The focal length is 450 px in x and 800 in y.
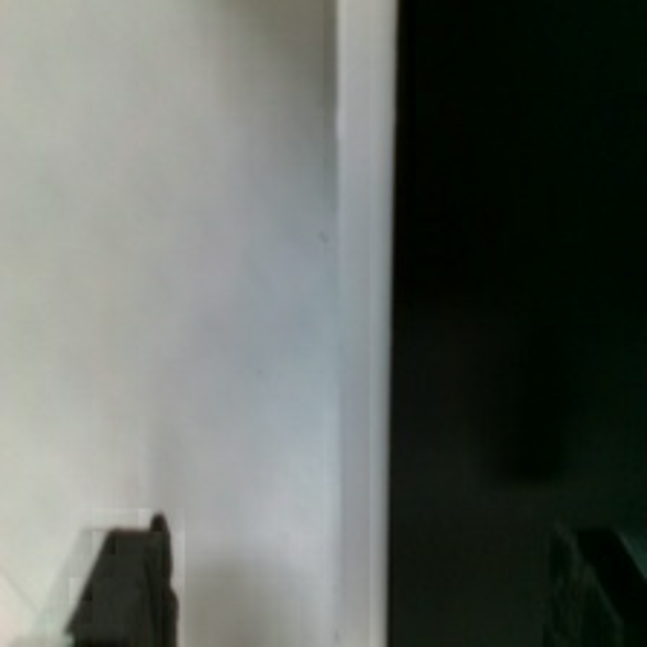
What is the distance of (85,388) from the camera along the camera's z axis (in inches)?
3.65

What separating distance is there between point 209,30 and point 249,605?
68 millimetres

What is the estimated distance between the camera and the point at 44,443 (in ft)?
0.31

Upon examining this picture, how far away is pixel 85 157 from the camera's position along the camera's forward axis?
8.4 cm

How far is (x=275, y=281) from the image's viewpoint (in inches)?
3.45

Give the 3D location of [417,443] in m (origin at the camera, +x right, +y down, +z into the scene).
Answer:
(0.018, 0.014, 0.094)

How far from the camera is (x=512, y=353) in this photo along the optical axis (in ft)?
0.28

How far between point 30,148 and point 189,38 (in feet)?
0.11

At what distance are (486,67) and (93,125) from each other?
70mm

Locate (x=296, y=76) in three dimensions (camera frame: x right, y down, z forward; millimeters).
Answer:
(-6, -24, 80)

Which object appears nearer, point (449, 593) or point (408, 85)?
point (408, 85)

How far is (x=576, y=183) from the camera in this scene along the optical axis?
84mm

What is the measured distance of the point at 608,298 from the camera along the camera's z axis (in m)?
0.09

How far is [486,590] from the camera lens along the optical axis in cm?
9.2

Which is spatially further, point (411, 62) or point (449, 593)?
point (449, 593)

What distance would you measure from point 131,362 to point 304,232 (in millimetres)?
38

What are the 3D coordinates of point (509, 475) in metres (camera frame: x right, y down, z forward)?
(0.033, 0.016, 0.083)

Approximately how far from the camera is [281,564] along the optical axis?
9.9 cm

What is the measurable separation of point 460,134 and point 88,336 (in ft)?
0.24

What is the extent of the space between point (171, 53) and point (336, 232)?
0.111 ft
